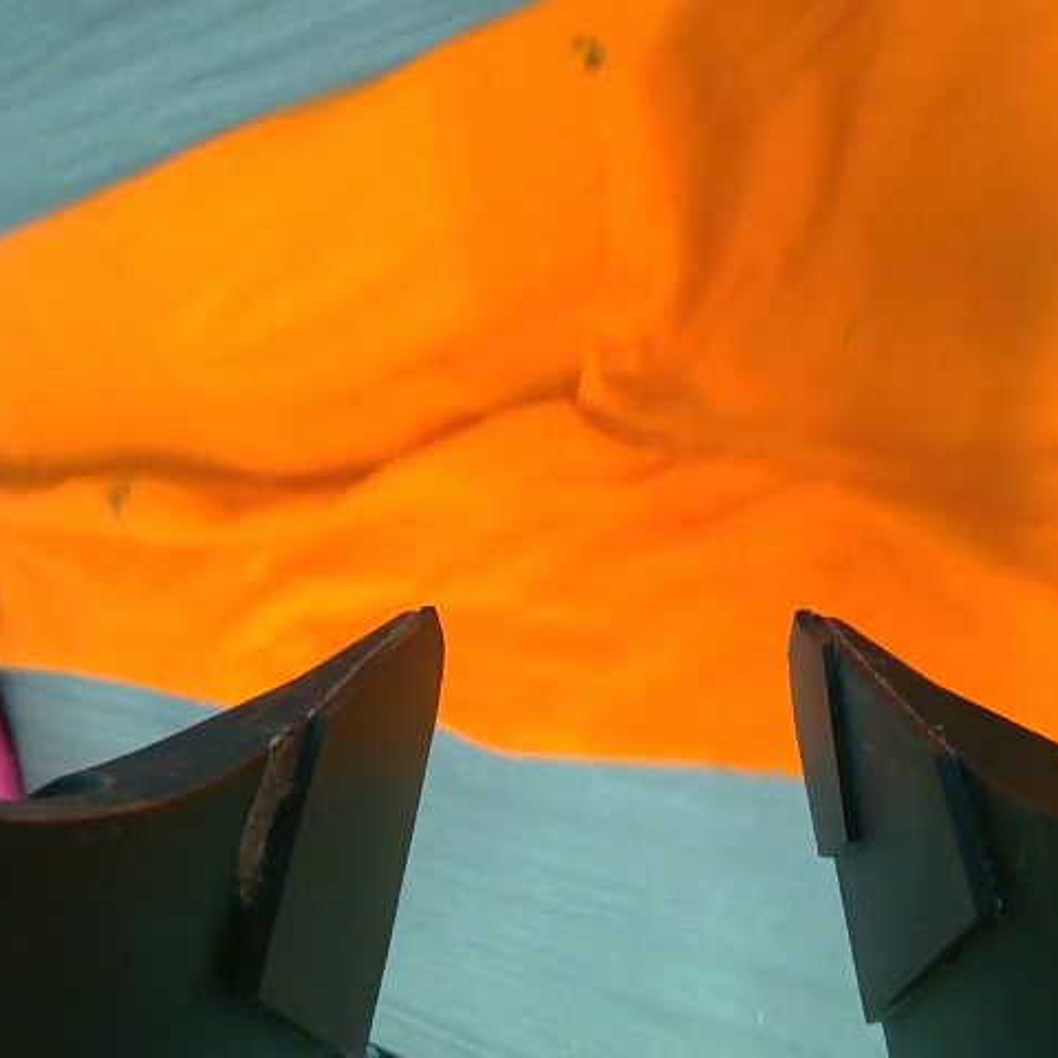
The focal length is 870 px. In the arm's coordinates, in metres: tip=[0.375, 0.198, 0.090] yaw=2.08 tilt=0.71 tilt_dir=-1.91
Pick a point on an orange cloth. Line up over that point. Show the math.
Orange cloth: at (631, 331)
Where the gripper would land: (747, 526)
Error right in the picture ≈ -0.032 m
Error up in the picture ≈ 0.042 m
Picture right, in the arm's axes = (cos(yaw), sin(yaw)) = (cos(2.08), sin(2.08)) = (-0.487, 0.873)
Picture up, in the arm's axes = (-sin(yaw), cos(yaw)) = (-0.873, -0.487)
Move = error right × picture right + error up × picture up = -0.032 × (-0.487, 0.873) + 0.042 × (-0.873, -0.487) = (-0.021, -0.048) m
New position = tip + move = (0.375, 0.198) + (-0.021, -0.048) = (0.354, 0.150) m
Distance to move = √((-0.021)² + (-0.048)²) = 0.052 m
Already lined up (within 0.02 m)? 0.052 ≥ 0.02, so no
